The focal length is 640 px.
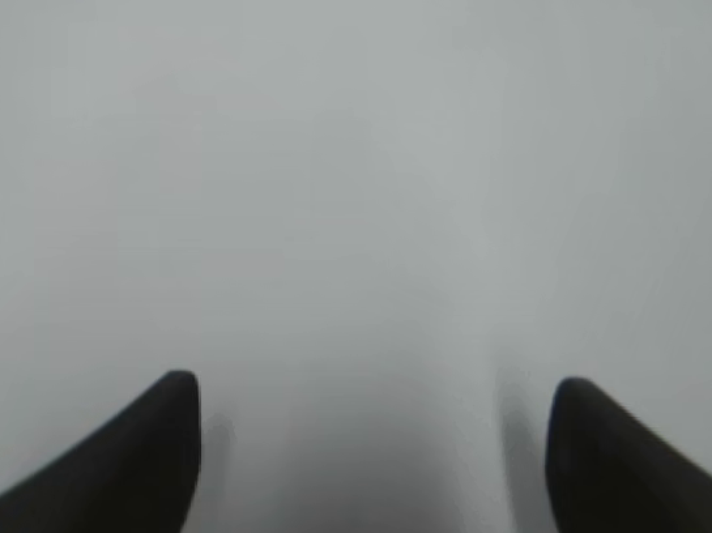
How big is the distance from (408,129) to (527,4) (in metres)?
0.100

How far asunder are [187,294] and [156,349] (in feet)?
0.060

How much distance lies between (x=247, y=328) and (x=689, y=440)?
10.6 cm

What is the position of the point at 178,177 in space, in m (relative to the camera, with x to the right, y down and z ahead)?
(-0.059, -0.030, 0.215)

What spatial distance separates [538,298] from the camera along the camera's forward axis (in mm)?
168

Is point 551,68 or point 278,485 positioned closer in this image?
point 278,485

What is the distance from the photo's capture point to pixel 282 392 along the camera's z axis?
15.6 centimetres

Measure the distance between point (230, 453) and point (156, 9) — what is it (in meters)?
0.233

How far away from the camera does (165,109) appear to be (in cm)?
24.2

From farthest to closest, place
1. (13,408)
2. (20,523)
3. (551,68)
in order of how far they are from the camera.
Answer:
(551,68) → (13,408) → (20,523)

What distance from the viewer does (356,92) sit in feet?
0.785

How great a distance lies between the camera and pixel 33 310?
0.593 ft

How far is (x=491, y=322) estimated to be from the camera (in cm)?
16.4

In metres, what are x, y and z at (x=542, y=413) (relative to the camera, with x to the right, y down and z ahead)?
(0.042, 0.033, 0.146)

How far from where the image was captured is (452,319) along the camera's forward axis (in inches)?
6.51

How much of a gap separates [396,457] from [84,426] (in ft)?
0.242

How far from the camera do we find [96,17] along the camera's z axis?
0.300 m

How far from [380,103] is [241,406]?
127 millimetres

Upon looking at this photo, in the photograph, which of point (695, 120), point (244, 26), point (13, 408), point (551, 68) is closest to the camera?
point (13, 408)

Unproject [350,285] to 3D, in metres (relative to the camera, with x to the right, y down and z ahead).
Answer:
(-0.001, 0.005, 0.176)

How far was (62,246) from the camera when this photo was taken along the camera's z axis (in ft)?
0.646

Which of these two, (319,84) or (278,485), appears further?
(319,84)
